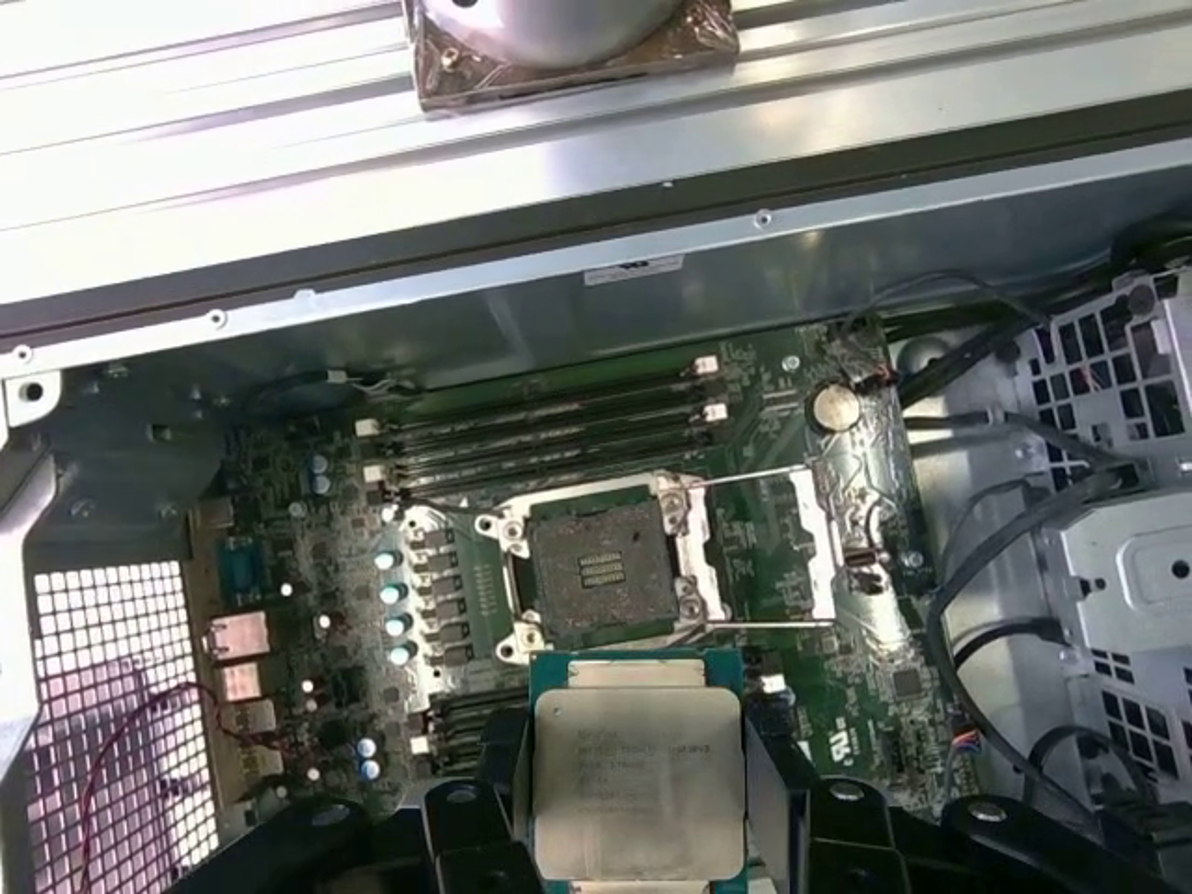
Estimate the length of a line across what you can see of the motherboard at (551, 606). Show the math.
Actual span ≈ 29.9 cm
Edges: (219, 647), (927, 561)
Span in pixels = √((927 - 219)² + (647 - 561)²) = 713 px
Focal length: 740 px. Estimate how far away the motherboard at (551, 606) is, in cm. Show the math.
Distance = focal length × actual span / span in pixels = 740 × 29.9 / 713 = 31.0 cm
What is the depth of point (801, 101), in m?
0.357
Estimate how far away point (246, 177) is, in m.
0.359
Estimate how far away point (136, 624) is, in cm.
25.9
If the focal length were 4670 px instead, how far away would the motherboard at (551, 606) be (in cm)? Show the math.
Distance = focal length × actual span / span in pixels = 4670 × 29.9 / 713 = 195.8 cm
